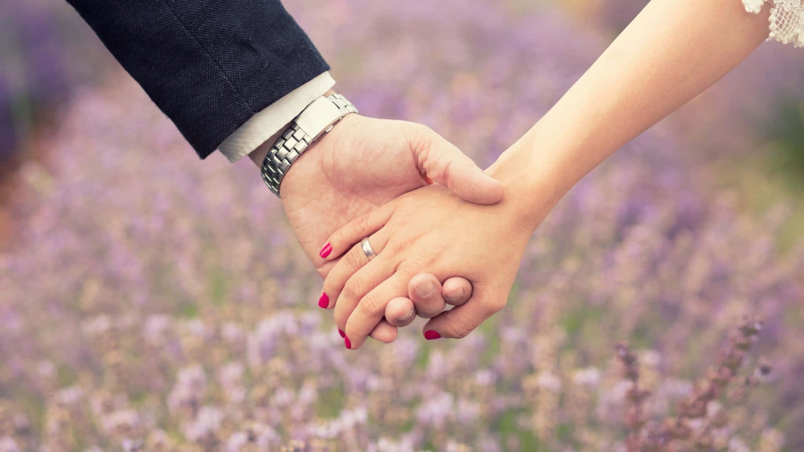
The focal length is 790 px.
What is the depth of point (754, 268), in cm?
60.5
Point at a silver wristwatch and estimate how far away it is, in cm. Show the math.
Location: (302, 136)
Endpoints: (262, 179), (341, 96)
Apparent size = √((341 - 262)² + (179 - 96)²) = 115 px
Physical size ≈ 7.1 cm
Distance from the camera = focal length · physical size / apparent size = 790 · 7.1 / 115 = 48.8 cm
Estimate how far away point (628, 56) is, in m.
0.43
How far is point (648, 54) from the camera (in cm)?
42.7
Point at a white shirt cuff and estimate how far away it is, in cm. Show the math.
Location: (273, 118)
Endpoints: (223, 154), (331, 76)
Apparent size = √((331 - 223)² + (154 - 76)²) = 133 px
Physical size ≈ 8.1 cm
Distance from the camera = focal length · physical size / apparent size = 790 · 8.1 / 133 = 48.1 cm
